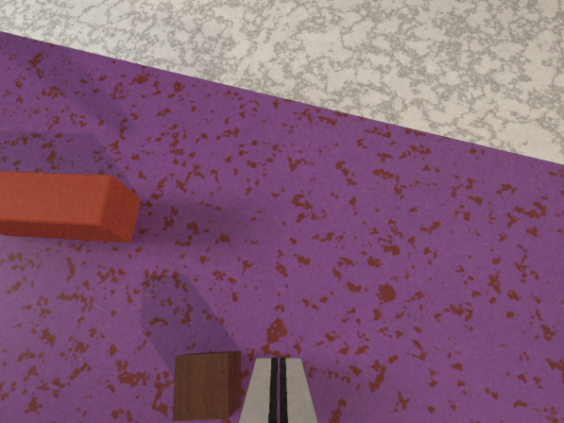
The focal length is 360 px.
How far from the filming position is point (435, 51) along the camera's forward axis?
49.75 inches

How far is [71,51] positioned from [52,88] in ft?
0.15

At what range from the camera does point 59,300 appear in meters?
0.28

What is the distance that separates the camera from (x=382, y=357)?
24.8 cm

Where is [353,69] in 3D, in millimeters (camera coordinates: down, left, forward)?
(-501, -254, 1261)

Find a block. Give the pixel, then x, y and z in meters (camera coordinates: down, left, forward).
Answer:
(207, 385), at (0.104, 0.044, 0.210)

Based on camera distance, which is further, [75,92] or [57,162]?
[75,92]

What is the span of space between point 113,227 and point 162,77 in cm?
16.4

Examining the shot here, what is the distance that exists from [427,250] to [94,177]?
253 millimetres

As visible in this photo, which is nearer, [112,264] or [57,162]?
[112,264]

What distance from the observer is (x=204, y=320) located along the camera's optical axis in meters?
0.26

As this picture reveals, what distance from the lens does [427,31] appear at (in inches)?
51.02

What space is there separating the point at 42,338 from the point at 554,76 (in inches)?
60.30

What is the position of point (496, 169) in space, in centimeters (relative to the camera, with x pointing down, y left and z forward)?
(-3.4, -17.4, 29.0)

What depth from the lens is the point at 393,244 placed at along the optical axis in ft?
0.90

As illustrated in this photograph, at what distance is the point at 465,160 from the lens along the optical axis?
0.29 metres

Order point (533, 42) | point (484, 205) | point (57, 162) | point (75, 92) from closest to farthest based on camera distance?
point (484, 205)
point (57, 162)
point (75, 92)
point (533, 42)

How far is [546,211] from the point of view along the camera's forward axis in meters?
0.28
